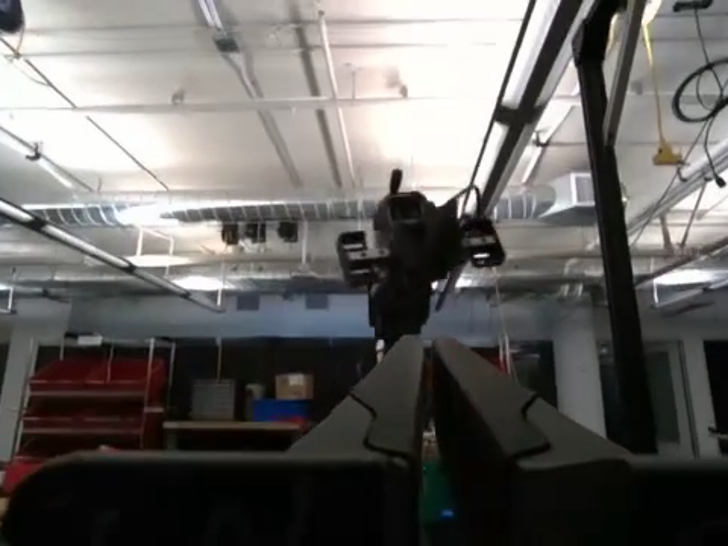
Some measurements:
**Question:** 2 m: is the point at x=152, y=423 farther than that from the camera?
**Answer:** yep

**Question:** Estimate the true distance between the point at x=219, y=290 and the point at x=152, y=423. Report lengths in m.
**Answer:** 1.62 m

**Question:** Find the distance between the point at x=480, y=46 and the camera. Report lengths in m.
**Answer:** 2.47 m

